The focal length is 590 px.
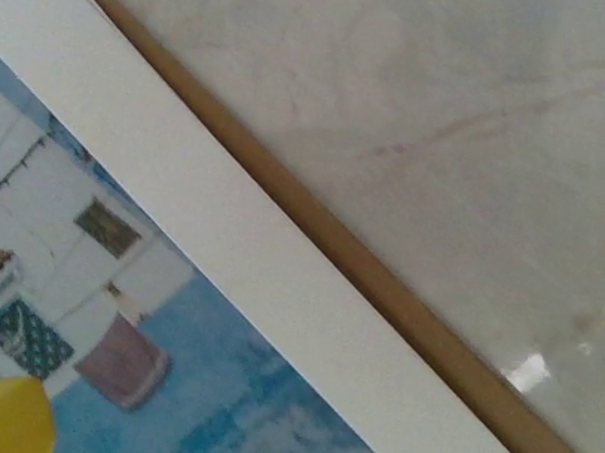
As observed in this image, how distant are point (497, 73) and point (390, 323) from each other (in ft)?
0.180

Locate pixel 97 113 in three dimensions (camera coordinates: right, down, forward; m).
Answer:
(-0.044, -0.024, 0.125)

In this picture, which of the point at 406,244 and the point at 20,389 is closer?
the point at 20,389

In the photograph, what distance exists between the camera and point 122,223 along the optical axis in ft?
0.437

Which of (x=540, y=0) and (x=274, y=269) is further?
(x=274, y=269)

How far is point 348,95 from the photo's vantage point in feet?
0.365

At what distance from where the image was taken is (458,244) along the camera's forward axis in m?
0.115

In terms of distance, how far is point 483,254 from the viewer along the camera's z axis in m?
0.114

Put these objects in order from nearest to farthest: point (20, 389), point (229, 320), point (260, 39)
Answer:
point (20, 389), point (260, 39), point (229, 320)

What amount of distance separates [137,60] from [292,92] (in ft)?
0.110

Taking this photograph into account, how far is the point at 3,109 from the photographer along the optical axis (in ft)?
0.436

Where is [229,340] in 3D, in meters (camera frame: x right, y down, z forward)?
(-0.016, 0.026, 0.134)

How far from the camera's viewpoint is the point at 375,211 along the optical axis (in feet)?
0.384

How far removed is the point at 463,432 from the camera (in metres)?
0.124

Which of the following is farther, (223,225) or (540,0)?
(223,225)

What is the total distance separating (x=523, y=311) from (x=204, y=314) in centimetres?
6.9

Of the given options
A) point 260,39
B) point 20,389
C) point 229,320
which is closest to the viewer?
point 20,389

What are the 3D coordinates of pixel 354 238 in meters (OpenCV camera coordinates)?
(0.011, 0.002, 0.120)

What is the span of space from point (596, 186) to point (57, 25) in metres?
0.113

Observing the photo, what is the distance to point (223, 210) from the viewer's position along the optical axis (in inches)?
4.87

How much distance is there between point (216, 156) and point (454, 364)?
66 millimetres

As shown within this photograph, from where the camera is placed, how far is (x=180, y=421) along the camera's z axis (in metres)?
0.145

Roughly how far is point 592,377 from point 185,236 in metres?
0.089
